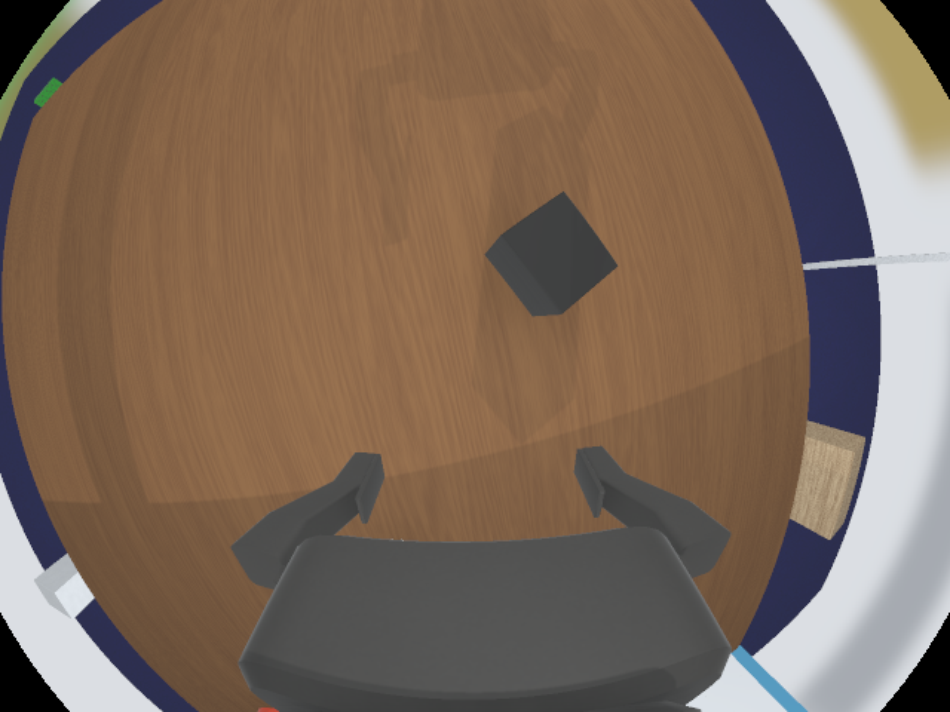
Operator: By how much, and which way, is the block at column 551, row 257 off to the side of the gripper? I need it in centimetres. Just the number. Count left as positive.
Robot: -3.0
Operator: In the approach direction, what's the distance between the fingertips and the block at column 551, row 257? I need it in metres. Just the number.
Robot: 0.037
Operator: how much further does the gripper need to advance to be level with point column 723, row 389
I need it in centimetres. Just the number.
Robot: 8.5
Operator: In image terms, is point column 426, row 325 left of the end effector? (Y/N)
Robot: Y
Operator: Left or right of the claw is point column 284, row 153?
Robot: left
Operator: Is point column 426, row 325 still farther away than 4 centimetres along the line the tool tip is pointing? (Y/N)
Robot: Y
